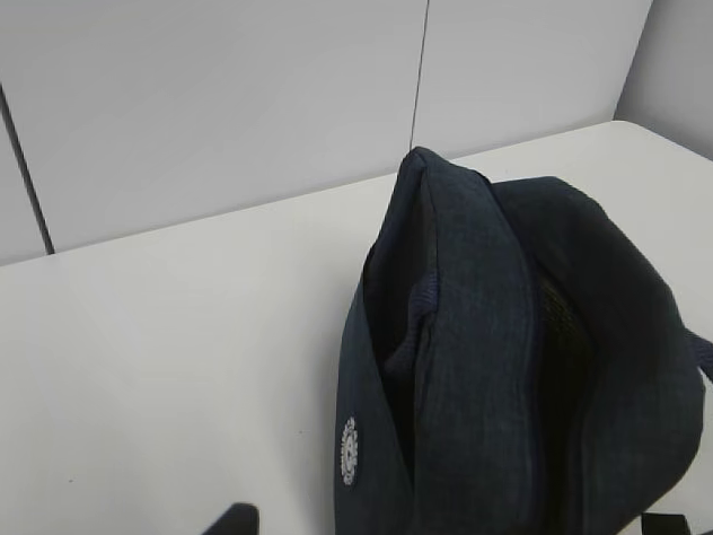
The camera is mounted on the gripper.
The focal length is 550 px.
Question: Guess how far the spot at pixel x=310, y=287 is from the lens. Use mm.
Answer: It's roughly 473 millimeters from the lens.

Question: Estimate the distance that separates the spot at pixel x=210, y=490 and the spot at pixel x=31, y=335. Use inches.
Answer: I get 7.6 inches.

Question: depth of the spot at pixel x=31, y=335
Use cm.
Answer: Maybe 42.1 centimeters.

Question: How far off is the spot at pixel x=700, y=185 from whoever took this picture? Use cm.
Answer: Maybe 63.3 centimeters.

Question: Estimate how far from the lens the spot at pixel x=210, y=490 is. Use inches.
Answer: The depth is 13.5 inches.

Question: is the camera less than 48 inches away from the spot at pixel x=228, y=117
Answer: yes

